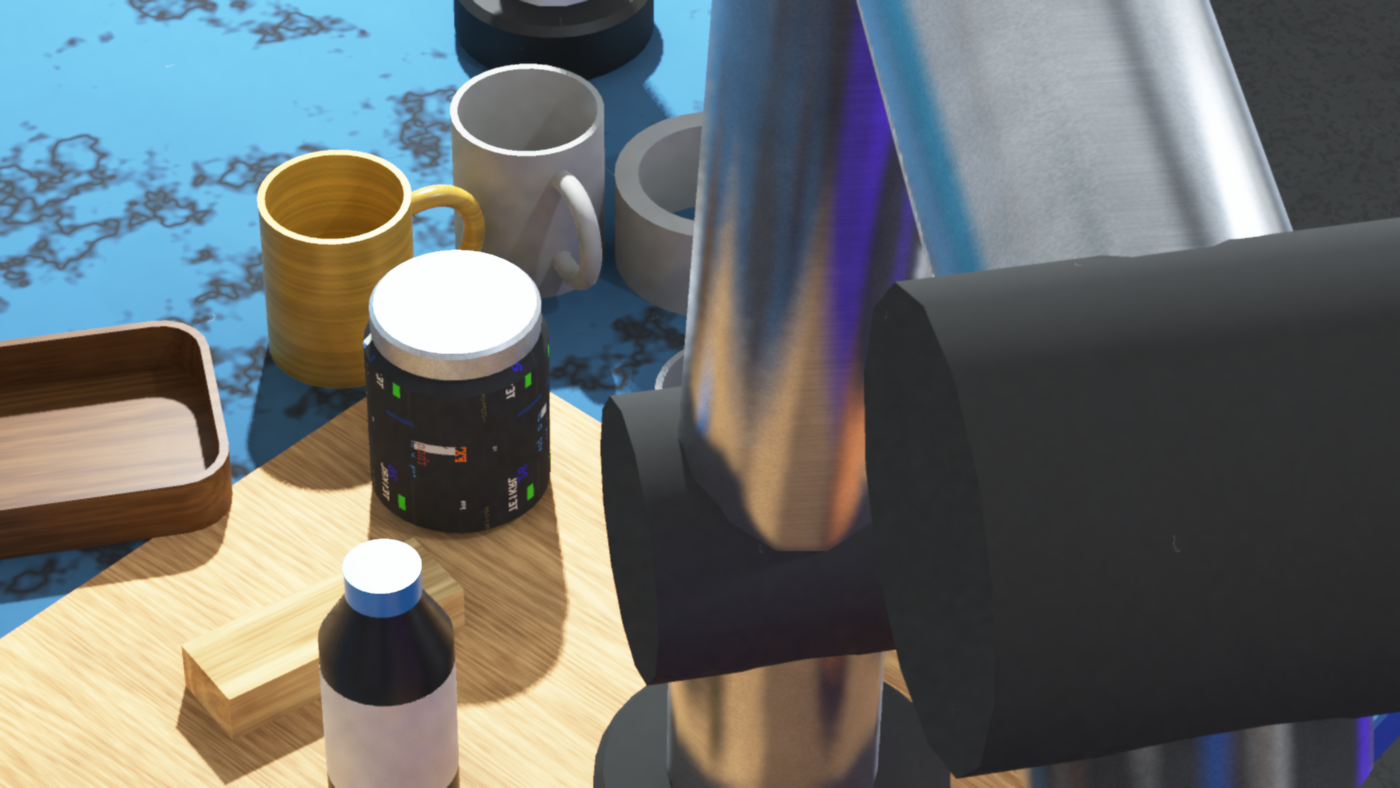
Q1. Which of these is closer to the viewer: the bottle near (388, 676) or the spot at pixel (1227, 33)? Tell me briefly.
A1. The closer one is the bottle near (388, 676).

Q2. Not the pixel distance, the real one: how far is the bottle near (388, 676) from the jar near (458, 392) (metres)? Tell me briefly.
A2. roughly 0.17 metres

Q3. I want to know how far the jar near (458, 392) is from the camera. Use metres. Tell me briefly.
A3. Its depth is about 1.59 metres.

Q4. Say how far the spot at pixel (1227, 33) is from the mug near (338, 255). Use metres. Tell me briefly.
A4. Just about 1.96 metres.

